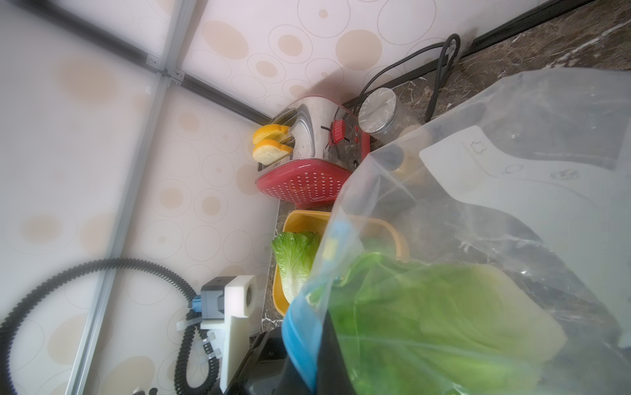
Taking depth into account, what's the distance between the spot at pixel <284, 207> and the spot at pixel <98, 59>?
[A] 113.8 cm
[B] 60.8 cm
B
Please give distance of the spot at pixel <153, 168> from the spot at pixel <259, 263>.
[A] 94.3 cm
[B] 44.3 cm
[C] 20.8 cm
B
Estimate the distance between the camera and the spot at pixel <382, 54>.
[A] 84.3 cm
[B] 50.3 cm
B
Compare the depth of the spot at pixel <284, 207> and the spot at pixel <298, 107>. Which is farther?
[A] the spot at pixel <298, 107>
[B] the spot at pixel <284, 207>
B
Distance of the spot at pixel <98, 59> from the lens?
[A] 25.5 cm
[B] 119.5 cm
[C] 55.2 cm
C
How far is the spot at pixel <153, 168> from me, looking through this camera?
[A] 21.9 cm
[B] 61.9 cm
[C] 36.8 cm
B
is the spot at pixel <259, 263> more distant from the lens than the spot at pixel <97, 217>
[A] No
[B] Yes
B
